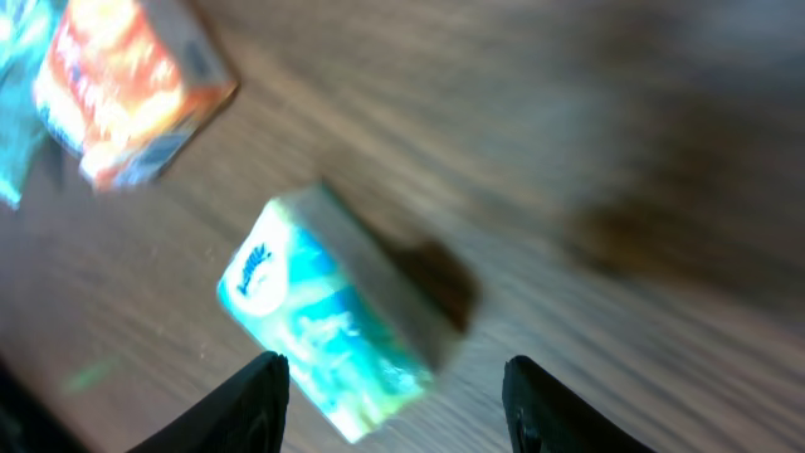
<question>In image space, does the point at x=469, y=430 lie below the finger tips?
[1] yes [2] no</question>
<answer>1</answer>
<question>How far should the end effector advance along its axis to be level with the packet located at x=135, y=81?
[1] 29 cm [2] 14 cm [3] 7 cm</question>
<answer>3</answer>
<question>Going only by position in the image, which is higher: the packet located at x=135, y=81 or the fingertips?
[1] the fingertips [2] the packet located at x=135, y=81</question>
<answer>2</answer>
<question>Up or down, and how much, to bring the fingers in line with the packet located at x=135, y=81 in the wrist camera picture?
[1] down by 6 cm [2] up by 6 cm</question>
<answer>2</answer>
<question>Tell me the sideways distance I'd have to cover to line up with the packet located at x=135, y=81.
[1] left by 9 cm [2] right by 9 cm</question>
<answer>1</answer>
